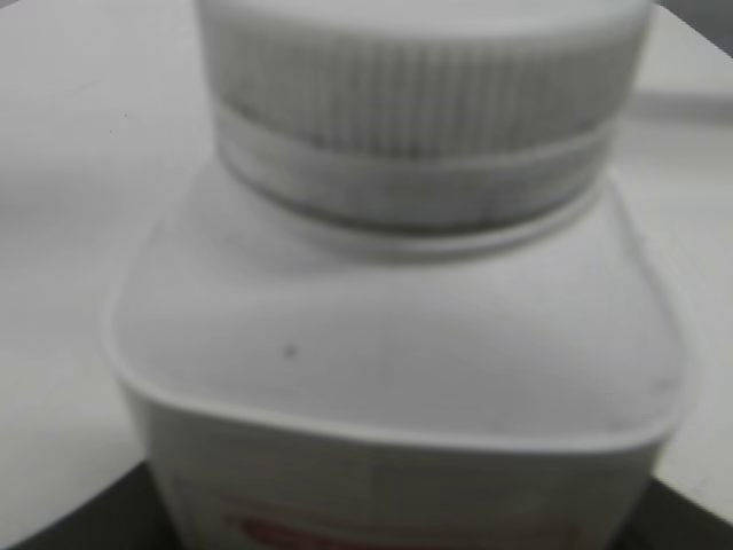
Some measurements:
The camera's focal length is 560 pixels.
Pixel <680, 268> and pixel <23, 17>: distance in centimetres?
46.3 cm.
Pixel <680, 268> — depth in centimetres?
20.1 cm.
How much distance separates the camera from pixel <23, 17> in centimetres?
42.1 cm.
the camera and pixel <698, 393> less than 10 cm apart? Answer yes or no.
No.
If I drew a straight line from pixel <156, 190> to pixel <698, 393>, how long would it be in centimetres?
20.6 cm.
